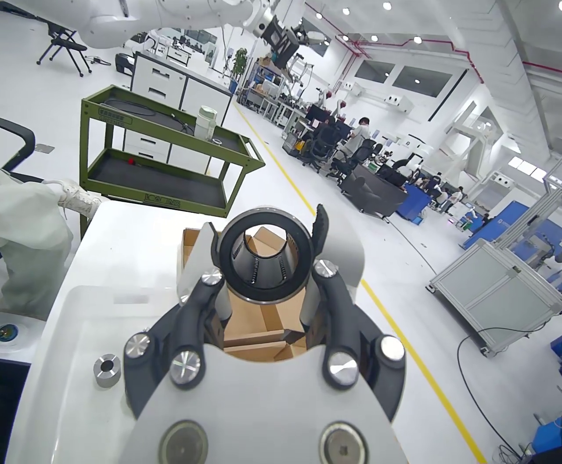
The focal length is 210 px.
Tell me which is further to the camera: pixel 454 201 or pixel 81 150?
pixel 454 201

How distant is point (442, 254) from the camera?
4385 millimetres

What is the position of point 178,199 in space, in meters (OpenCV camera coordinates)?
(-0.465, -0.112, 1.003)

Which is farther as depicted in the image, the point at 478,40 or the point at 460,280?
the point at 478,40

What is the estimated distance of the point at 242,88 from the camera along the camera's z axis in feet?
19.523

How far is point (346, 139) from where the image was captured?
4.929 meters

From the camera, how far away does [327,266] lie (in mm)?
90

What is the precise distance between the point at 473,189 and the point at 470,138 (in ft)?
4.708

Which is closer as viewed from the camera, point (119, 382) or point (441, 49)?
point (119, 382)

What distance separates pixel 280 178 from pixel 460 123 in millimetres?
5090

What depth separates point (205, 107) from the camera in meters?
0.945

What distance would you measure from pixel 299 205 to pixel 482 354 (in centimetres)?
268.0

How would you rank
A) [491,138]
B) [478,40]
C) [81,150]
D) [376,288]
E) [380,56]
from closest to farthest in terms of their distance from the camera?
[81,150] → [376,288] → [478,40] → [491,138] → [380,56]

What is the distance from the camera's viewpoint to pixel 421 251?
3.916 metres

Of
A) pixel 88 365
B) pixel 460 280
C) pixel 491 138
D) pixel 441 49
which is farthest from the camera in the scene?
pixel 491 138

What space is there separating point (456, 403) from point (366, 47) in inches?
329.12

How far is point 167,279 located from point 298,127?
495.6 cm

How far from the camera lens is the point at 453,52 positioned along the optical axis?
415.3 centimetres

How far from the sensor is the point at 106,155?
1054 mm

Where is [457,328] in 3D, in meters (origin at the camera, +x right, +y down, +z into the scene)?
(2.126, 1.228, 2.285)

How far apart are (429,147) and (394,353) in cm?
477.7

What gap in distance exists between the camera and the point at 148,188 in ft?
3.394

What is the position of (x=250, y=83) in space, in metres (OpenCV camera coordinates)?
(-0.709, -4.004, 5.932)
